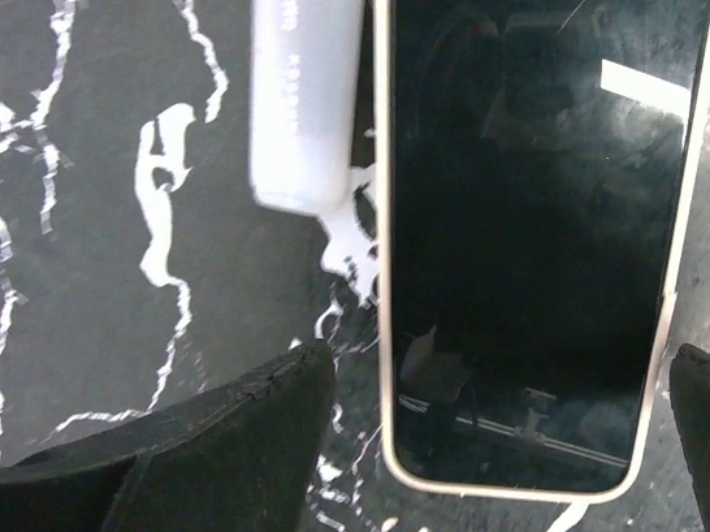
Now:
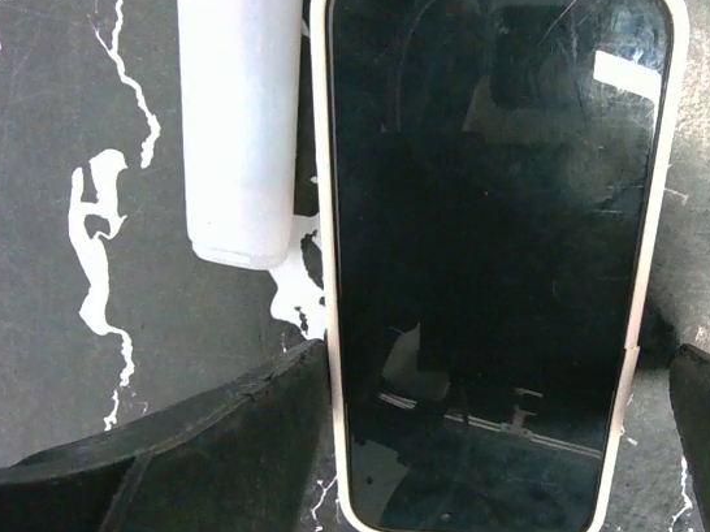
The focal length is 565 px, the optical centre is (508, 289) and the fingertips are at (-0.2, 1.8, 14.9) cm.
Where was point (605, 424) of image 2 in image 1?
[633, 397]
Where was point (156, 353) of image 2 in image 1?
[212, 303]
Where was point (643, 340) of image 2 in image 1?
[678, 293]
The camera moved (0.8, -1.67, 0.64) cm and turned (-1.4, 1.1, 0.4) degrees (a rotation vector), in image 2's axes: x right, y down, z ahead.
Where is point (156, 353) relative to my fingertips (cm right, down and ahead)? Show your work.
Match in image 1: (212, 303)
Lens distortion: small
Corrected for the turn = (212, 303) rotated by (1.4, -1.1, -0.4) degrees = (198, 291)
Parallax in y = 291 − 353 = -62 px
Pixels from centre = 291 − 289 = 2 px
Depth = (focal length × move down − pixels from centre × move ahead) ÷ parallax = (565 × (-1.67) − 2 × 0.64) ÷ (-62) = (-943.55 − 1.28) ÷ (-62) = -944.83 ÷ (-62) = 15.2 cm
Right of the camera = (x − centre x) × depth ÷ focal length = (156 − 508) × 15.2 ÷ 565 = -9.5 cm
Down from the camera = (y − centre y) × depth ÷ focal length = (353 − 289) × 15.2 ÷ 565 = 1.7 cm
Offset = (right, down, depth) − fingertips = (-9.5, 1.7, 15.2) − (-0.2, 1.8, 14.9) = (-9.3, -0.1, 0.3) cm
Between the fingers? no
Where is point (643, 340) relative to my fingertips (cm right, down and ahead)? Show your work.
Match in image 1: (678, 293)
Lens distortion: small
Corrected for the turn = (678, 293) rotated by (1.4, -1.1, -0.4) degrees = (666, 278)
Parallax in y = 278 − 340 = -62 px
Pixels from centre = 278 − 289 = -11 px
Depth = (focal length × move down − pixels from centre × move ahead) ÷ parallax = (565 × (-1.67) − (-11) × 0.64) ÷ (-62) = (-943.55 − (-7.04)) ÷ (-62) = -936.51 ÷ (-62) = 15.1 cm
Right of the camera = (x − centre x) × depth ÷ focal length = (643 − 508) × 15.1 ÷ 565 = 3.6 cm
Down from the camera = (y − centre y) × depth ÷ focal length = (340 − 289) × 15.1 ÷ 565 = 1.4 cm
Offset = (right, down, depth) − fingertips = (3.6, 1.4, 15.1) − (-0.2, 1.8, 14.9) = (3.8, -0.4, 0.2) cm
Between the fingers? maybe
